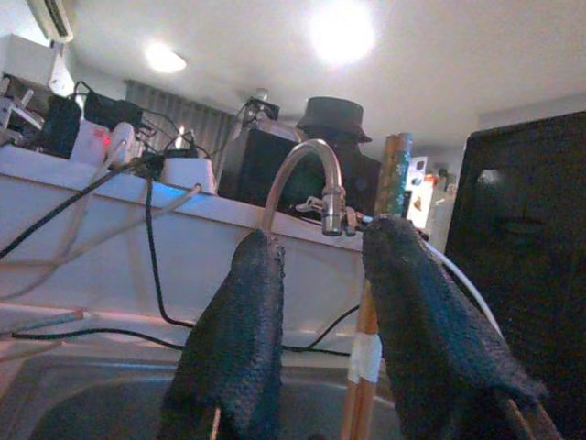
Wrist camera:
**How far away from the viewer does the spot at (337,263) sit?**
It's 695 mm away.

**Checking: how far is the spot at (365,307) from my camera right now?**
The depth is 117 mm.

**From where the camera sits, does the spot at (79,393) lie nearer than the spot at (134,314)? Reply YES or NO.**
YES.

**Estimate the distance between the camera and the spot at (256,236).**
95 mm.

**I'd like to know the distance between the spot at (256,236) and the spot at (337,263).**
That's roughly 610 mm.

